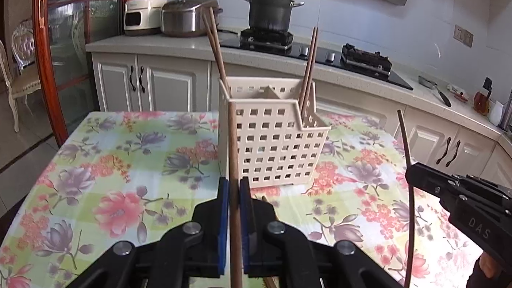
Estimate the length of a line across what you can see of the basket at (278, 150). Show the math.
Real size ≈ 16.0 cm
Edges: (274, 78), (274, 185)
Apparent size = 185 - 78 = 107 px
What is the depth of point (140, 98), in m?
1.041
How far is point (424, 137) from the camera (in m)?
0.629
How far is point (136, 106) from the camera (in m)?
1.076
